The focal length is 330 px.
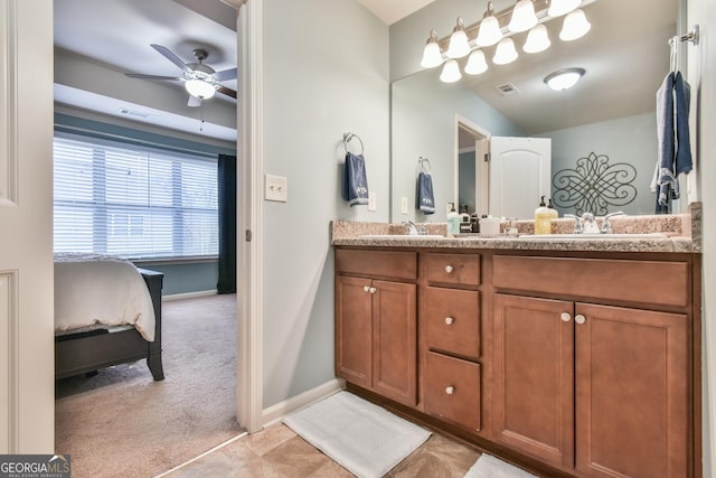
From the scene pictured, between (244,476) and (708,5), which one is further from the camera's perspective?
(244,476)

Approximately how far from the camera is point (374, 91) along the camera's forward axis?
6.93ft

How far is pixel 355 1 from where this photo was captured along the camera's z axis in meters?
1.99

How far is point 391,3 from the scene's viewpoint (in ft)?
6.68

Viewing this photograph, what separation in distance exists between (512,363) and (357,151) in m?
1.39

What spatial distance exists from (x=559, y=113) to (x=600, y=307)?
1.06 metres

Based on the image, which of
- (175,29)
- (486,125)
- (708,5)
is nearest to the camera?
(708,5)

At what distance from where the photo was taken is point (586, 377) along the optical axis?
1032mm

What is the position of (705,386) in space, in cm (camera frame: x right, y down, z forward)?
(90, 38, 84)

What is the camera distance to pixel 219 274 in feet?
16.1

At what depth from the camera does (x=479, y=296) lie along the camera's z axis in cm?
127

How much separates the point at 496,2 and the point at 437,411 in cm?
207

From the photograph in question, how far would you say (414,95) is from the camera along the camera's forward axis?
2176mm

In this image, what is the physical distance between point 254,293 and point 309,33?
137 cm

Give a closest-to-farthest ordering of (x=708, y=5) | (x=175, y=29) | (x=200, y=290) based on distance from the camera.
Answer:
1. (x=708, y=5)
2. (x=175, y=29)
3. (x=200, y=290)

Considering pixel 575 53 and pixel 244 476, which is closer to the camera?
pixel 244 476

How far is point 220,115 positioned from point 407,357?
410 centimetres

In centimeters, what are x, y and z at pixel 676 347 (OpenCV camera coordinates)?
(87, 30, 89)

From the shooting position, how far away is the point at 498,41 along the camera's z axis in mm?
1748

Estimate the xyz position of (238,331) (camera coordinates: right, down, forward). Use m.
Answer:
(-0.55, 0.43, 1.51)

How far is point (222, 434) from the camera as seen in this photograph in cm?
144

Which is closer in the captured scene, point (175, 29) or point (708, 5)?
point (708, 5)

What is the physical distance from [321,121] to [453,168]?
0.86 m
